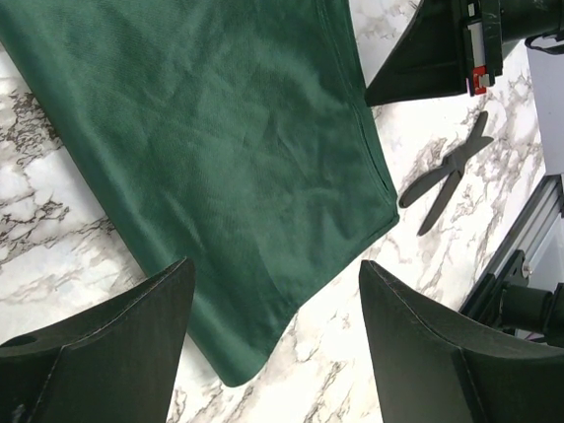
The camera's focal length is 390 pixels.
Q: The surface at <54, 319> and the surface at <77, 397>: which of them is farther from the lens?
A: The surface at <54, 319>.
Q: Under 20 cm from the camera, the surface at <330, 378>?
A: No.
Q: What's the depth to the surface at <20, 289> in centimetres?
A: 19.5 cm.
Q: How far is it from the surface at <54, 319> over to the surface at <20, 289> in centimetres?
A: 2.4 cm.
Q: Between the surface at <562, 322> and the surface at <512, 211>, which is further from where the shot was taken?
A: The surface at <512, 211>.
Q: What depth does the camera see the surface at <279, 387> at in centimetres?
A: 30.4 cm.
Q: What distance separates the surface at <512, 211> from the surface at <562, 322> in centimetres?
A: 18.6 cm.
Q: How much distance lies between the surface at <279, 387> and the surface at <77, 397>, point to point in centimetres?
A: 26.0 cm.
